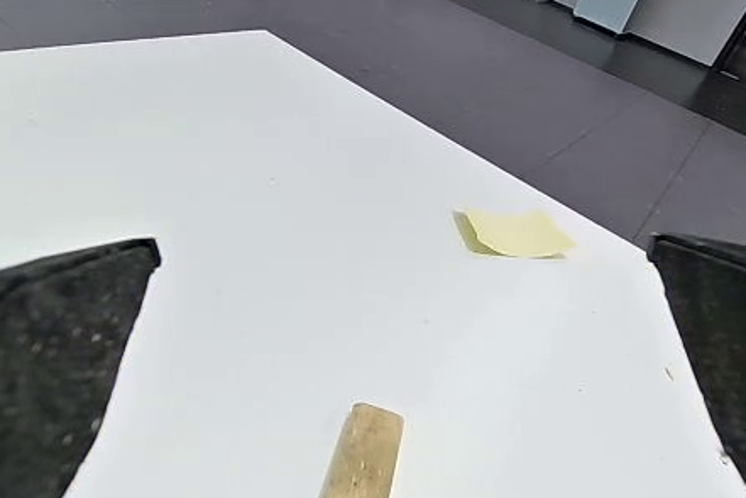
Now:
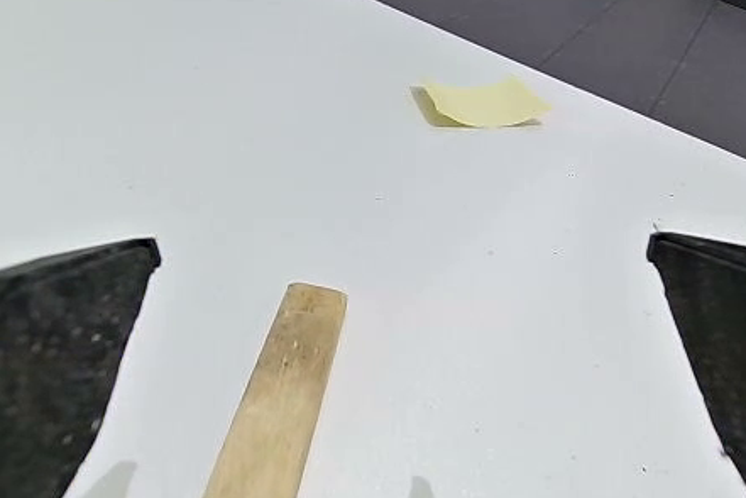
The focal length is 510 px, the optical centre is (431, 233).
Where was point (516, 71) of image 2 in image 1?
[542, 202]
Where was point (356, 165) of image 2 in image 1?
[406, 286]
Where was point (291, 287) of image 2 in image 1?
[356, 406]
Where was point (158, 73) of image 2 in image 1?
[239, 184]
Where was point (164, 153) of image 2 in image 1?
[247, 264]
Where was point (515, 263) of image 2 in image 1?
[543, 396]
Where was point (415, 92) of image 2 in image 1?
[457, 216]
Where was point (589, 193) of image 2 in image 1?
[607, 330]
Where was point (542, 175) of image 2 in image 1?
[565, 308]
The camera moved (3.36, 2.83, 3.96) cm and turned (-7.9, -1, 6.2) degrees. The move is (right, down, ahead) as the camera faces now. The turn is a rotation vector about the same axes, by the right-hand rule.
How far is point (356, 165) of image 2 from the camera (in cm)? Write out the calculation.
In image 1: (406, 286)
Lens distortion: small
Without the rotation = (406, 286) rotated by (7.9, 1, -6.2) degrees = (417, 218)
Shift in x = 417 - 356 = 61 px
Pixels from centre = 417 - 431 = -14 px
Depth = (focal length × move right - pixels from centre × move ahead) / shift = (510 × 3.36 - (-14) × 3.96) / 61 = (1713.6 - (-55.44)) / 61 = 1769.04 / 61 = 29.0 cm
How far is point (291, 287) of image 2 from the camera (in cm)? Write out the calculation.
In image 1: (356, 406)
Lens distortion: small
Without the rotation = (356, 406) rotated by (7.9, 1, -6.2) degrees = (382, 337)
Shift in x = 382 - 291 = 91 px
Pixels from centre = 382 - 431 = -49 px
Depth = (focal length × move right - pixels from centre × move ahead) / shift = (510 × 3.36 - (-49) × 3.96) / 91 = (1713.6 - (-194.04)) / 91 = 1907.64 / 91 = 21.0 cm
